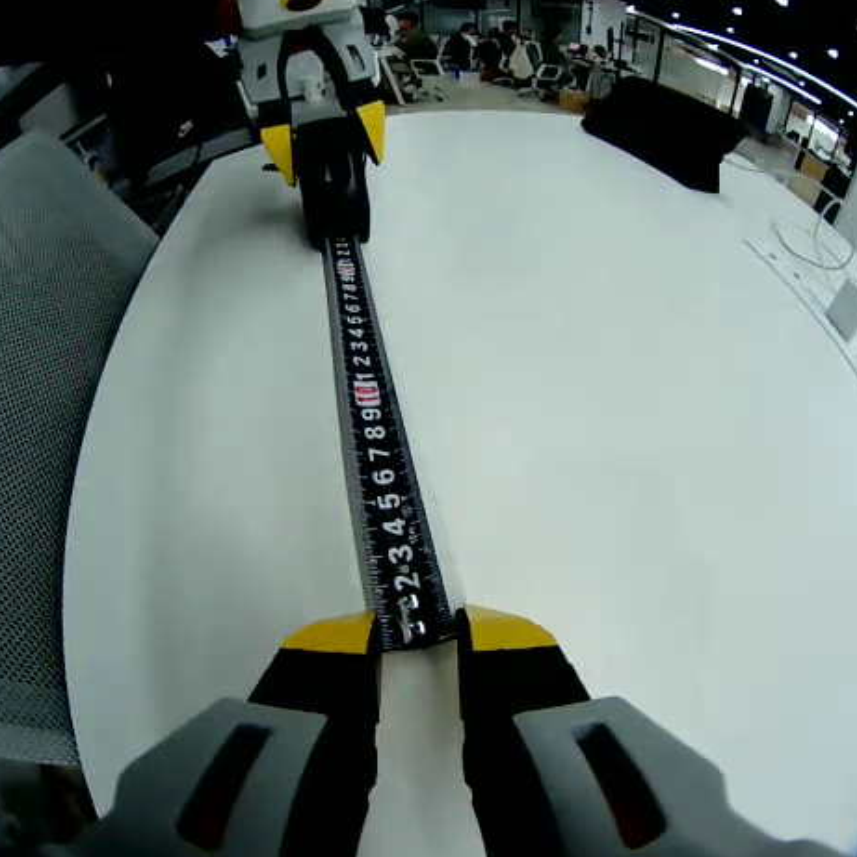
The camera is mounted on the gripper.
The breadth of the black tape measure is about one inch.
